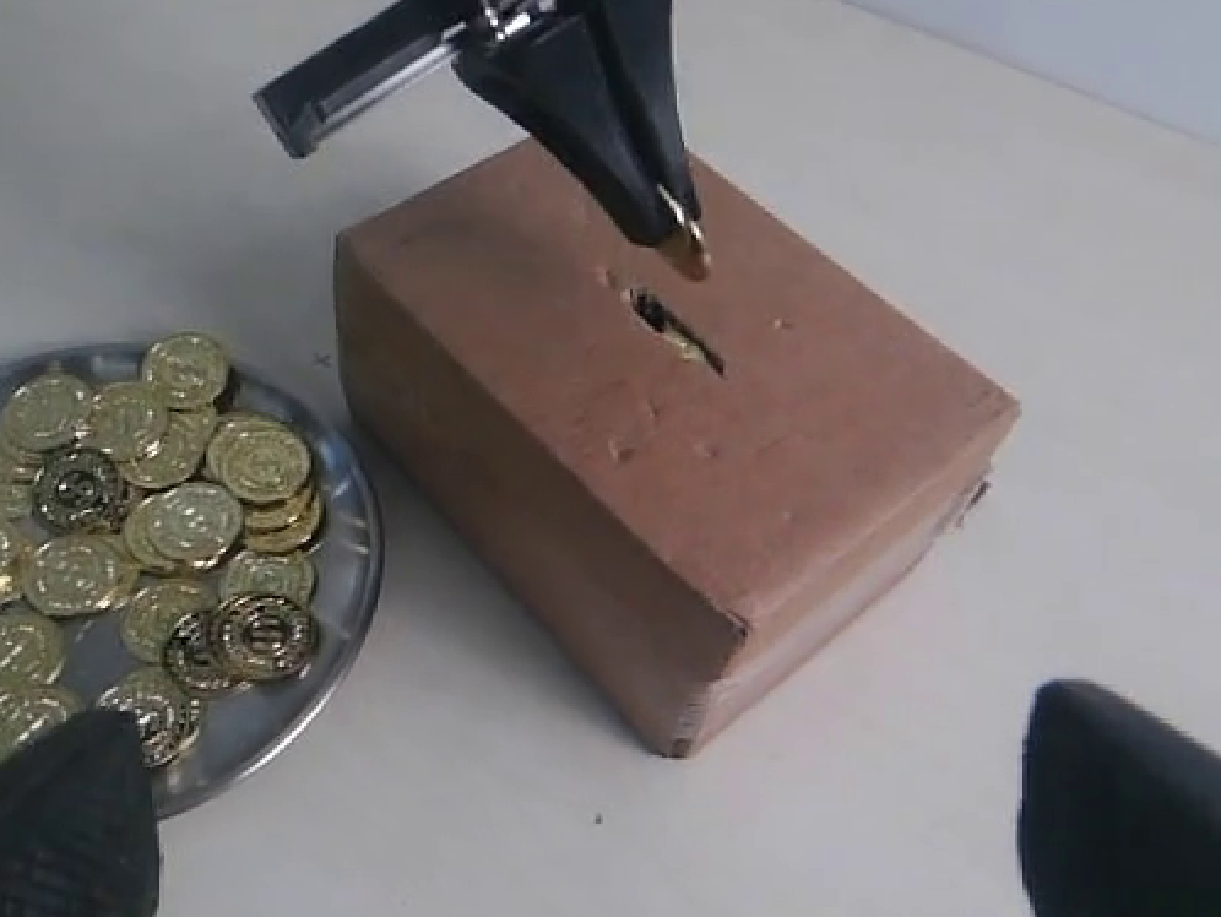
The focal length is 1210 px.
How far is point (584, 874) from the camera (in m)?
0.40
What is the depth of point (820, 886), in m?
0.40
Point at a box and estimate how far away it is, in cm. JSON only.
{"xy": [699, 469], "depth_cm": 36.4}
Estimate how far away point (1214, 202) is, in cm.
62.6
